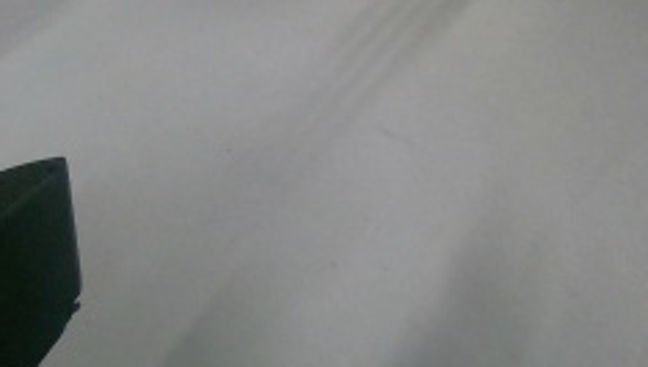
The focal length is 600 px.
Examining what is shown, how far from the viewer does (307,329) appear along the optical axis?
0.13 metres

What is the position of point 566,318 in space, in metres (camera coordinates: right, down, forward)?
(0.055, 0.031, 0.139)

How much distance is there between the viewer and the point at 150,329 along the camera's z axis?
125 millimetres

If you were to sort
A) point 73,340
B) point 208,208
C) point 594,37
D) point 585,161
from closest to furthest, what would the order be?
point 73,340, point 208,208, point 585,161, point 594,37

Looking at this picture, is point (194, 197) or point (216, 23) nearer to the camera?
point (194, 197)

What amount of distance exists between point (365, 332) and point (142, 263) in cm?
5.1

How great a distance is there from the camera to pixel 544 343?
135mm

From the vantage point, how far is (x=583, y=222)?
0.15 m

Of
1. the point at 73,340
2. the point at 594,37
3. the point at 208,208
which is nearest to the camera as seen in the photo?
the point at 73,340

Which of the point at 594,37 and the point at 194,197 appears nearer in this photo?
the point at 194,197

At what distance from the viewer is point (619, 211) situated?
0.16m

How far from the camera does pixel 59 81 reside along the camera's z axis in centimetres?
15.7

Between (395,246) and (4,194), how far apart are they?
0.301 feet

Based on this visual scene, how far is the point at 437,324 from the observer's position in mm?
135

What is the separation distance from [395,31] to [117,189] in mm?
97

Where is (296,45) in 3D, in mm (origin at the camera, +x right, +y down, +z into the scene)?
(-8, -41, 176)

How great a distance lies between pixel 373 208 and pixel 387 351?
0.115ft

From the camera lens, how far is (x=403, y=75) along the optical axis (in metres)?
0.17

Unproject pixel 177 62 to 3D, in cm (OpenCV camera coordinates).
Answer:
(-4.1, -3.4, 16.7)

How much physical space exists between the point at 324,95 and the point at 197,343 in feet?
0.25

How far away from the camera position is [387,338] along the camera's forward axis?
0.431ft

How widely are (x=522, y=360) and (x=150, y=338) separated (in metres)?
0.08

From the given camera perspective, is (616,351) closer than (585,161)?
Yes
